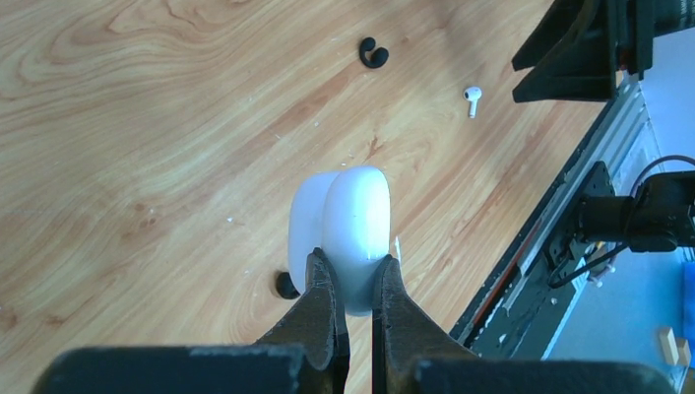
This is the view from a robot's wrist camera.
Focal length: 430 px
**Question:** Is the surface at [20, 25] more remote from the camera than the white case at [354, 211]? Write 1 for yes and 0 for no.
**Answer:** 1

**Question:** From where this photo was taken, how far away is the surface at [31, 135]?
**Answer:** roughly 24.4 centimeters

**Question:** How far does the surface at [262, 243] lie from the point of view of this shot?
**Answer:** roughly 31.9 centimeters

